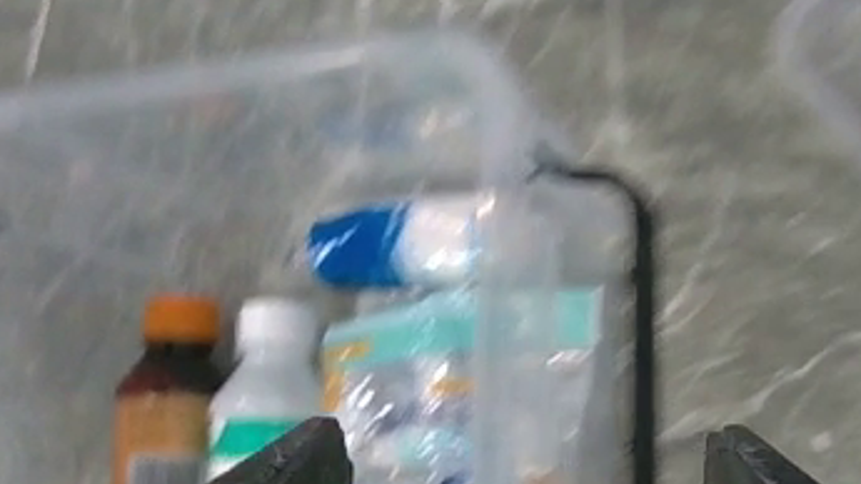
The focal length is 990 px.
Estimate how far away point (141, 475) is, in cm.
35.4
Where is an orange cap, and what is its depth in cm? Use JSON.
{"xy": [175, 318], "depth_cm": 37.6}
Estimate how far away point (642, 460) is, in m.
0.340
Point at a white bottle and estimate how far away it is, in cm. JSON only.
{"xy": [270, 395], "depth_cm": 34.8}
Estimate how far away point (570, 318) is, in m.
0.333
